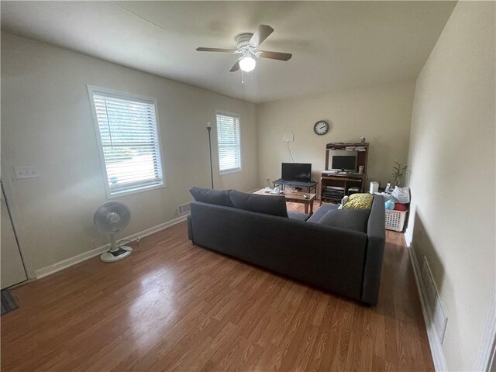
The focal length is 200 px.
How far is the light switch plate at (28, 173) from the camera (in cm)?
204.1
